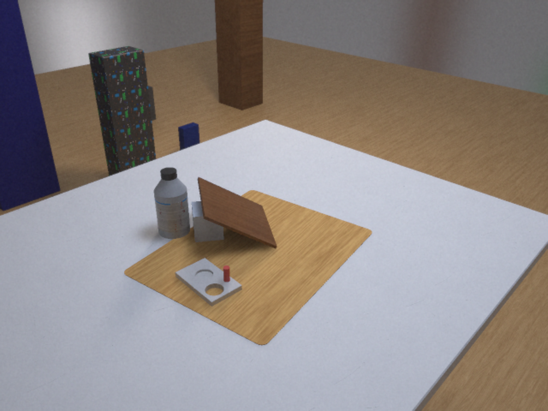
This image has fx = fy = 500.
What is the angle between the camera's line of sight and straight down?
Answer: 60 degrees
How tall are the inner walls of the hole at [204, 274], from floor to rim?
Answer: 0.5 cm
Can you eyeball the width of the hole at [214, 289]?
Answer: 3.1 cm
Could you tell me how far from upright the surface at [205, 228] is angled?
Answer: 0 degrees
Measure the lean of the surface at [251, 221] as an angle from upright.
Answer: 58 degrees
